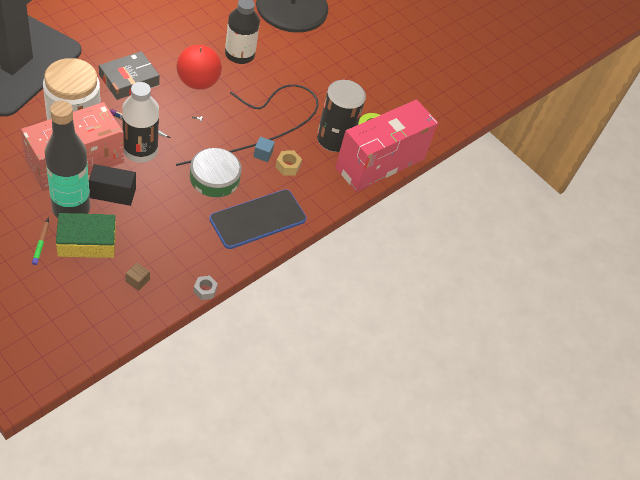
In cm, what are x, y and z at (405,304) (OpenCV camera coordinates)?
(21.4, 16.1, 224.8)

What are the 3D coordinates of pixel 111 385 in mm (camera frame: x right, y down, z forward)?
(-463, 323, 1996)

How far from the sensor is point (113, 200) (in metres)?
1.457

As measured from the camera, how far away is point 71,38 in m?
1.642

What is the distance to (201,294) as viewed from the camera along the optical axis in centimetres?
137.3

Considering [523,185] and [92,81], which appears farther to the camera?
[523,185]

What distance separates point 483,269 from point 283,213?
990 mm

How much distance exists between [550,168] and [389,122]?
1.128 metres

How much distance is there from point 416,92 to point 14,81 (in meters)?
0.734

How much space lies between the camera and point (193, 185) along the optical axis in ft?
4.920

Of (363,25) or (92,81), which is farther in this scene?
(363,25)

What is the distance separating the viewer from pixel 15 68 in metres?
1.565

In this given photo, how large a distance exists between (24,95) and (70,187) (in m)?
0.287

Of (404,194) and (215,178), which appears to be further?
(404,194)

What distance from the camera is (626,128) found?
9.012 feet

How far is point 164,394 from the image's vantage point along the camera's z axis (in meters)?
2.005

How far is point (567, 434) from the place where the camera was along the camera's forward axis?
2.115 m

